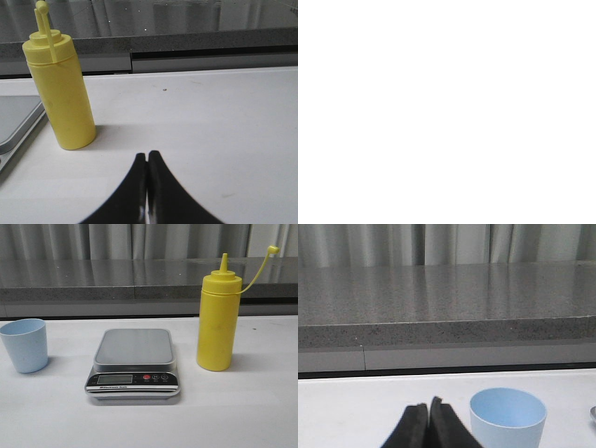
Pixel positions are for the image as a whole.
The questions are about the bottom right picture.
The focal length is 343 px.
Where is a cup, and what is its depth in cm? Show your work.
Position in the image: (508, 430)
Edges: (471, 422), (540, 440)
Span in pixels = sqrt((540 - 471)**2 + (440 - 422)**2) = 71 px
Actual span ~ 6.8 cm
Distance = focal length * actual span / span in pixels = 343 * 6.8 / 71 = 32.9 cm
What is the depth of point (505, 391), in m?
0.38
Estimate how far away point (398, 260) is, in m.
1.16
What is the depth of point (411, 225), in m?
1.10
